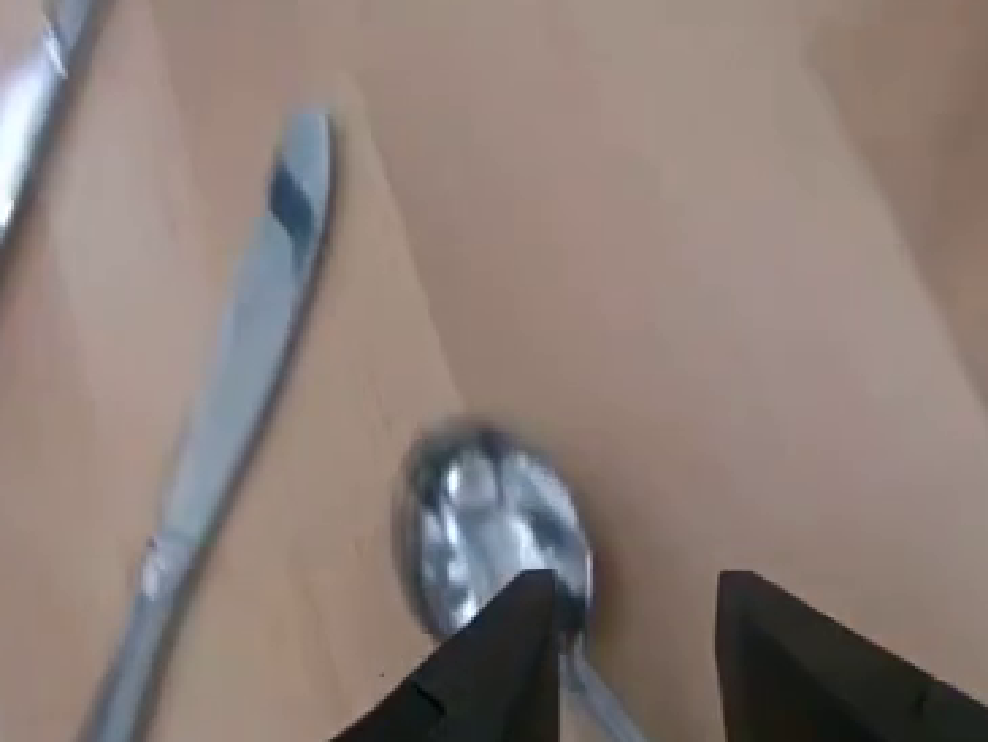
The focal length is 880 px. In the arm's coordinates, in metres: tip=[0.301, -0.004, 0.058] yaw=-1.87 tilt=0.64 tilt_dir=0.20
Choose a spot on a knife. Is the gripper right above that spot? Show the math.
Knife: at (220, 391)
Going straight down, the gripper lands at: (720, 623)
Offset right in the image: about -0.113 m
Offset up in the image: about 0.053 m
Image right, in the arm's axes = (cos(yaw), sin(yaw)) = (cos(-1.87), sin(-1.87)) = (-0.295, -0.956)
Image up, in the arm's axes = (-sin(yaw), cos(yaw)) = (0.956, -0.295)
Move = offset right * image right + offset up * image up = -0.113 * (-0.295, -0.956) + 0.053 * (0.956, -0.295) = (0.084, 0.092) m
Target = tip + move = (0.301, -0.004) + (0.084, 0.092) = (0.385, 0.088) m
Length of the move = sqrt(0.084^2 + 0.092^2) = 0.125 m
Lined up (within 0.02 m)? 0.125 >= 0.02, so no
